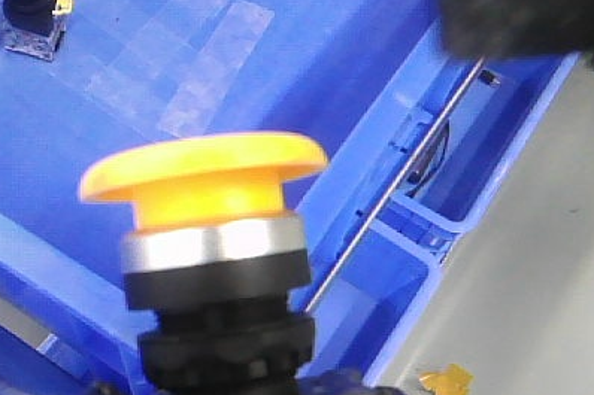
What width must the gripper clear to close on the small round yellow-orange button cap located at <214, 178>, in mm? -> 12 millimetres.
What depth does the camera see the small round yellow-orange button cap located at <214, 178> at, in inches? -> 4.2 inches.
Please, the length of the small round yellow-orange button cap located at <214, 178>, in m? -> 0.040 metres.
